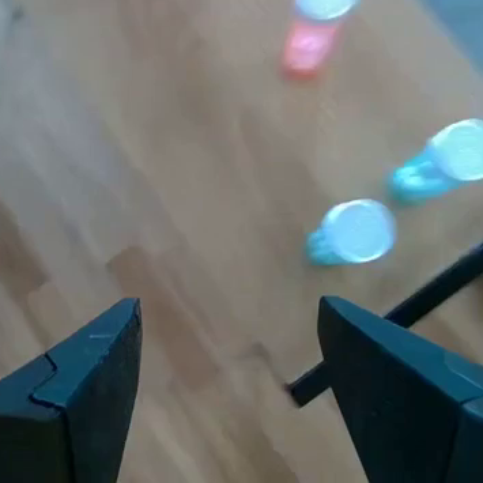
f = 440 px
The gripper's vertical error to the white cap at (468, 142), expressed in its own frame, is 3 centimeters up.
The axial distance from the jaws to the white cap at (468, 142) is 9 centimeters.
The horizontal offset in the image from the tool tip to the white cap at (468, 142) is 11 centimeters right.
